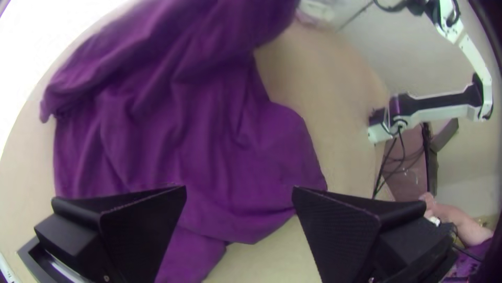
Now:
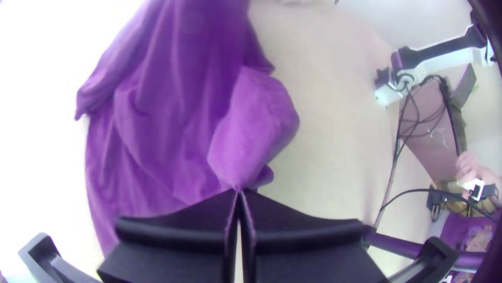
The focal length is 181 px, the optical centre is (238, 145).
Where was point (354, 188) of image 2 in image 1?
hidden
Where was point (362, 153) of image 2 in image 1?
[348, 184]
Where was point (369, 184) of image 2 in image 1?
hidden
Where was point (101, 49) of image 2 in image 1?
[105, 21]
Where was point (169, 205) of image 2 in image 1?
hidden
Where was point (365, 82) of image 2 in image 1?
[360, 118]
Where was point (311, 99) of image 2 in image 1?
[314, 127]
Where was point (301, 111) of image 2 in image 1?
hidden
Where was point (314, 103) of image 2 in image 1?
[315, 131]
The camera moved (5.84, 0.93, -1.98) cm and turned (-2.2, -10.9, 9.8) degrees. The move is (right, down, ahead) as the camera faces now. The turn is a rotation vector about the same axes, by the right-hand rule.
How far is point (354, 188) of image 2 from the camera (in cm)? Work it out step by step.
Match in image 1: hidden, so can't triangulate
Estimated depth ≈ 28.4 cm
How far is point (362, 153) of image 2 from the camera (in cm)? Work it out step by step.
Match in image 1: (348, 184)
Lens distortion: too large to triangulate
Estimated depth ≈ 29.7 cm
